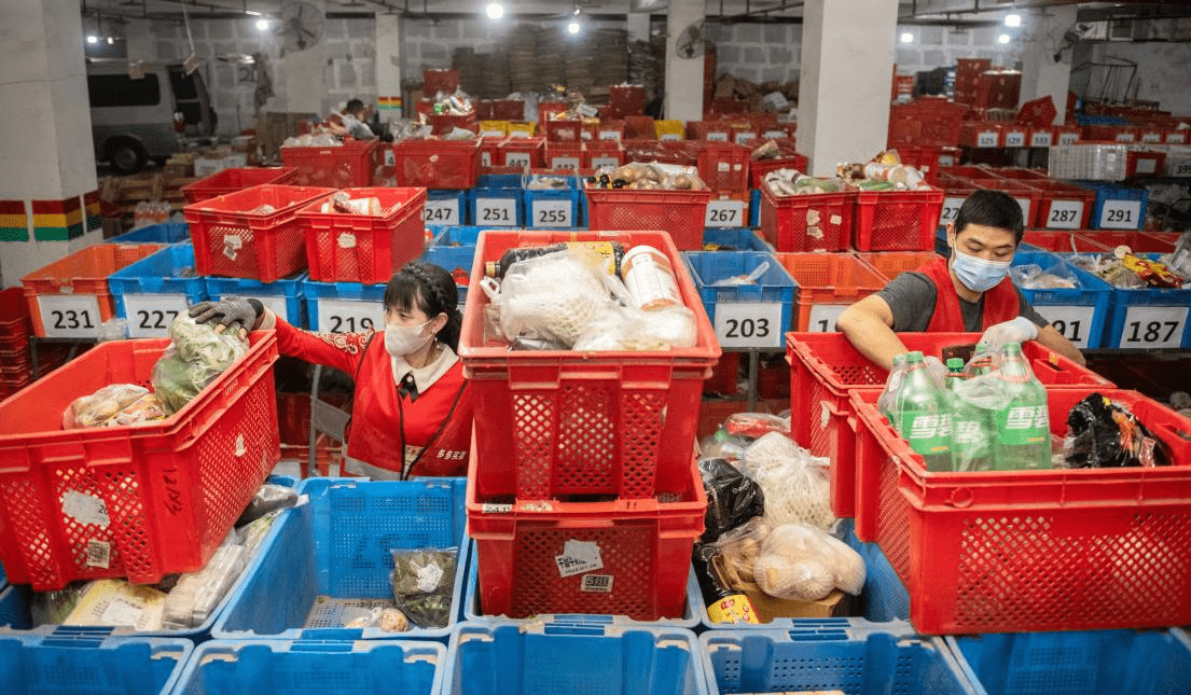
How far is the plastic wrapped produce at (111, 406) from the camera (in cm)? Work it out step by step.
Opposite edges: (62, 423), (147, 388)
Physical size: about 23.9 cm
Size in the image = sqrt((147 - 62)^2 + (423 - 388)^2) = 92 px
Focal length: about 910 px
Distance = focal length * physical size / size in the image = 910 * 23.9 / 92 = 236.4 cm
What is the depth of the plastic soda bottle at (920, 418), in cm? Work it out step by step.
Opposite edges: (926, 361), (927, 469)
Physical size: about 26.1 cm
Size in the image = sqrt((927 - 926)^2 + (469 - 361)^2) = 108 px
Distance = focal length * physical size / size in the image = 910 * 26.1 / 108 = 219.9 cm
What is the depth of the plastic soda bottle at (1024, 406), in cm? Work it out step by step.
Opposite edges: (1018, 343), (1018, 469)
Physical size: about 29.9 cm
Size in the image = 469 - 343 = 126 px
Distance = focal length * physical size / size in the image = 910 * 29.9 / 126 = 215.9 cm
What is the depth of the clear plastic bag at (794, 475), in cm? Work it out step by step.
Opposite edges: (774, 431), (774, 527)
Physical size: about 29.8 cm
Size in the image = 527 - 431 = 96 px
Distance = focal length * physical size / size in the image = 910 * 29.8 / 96 = 282.5 cm
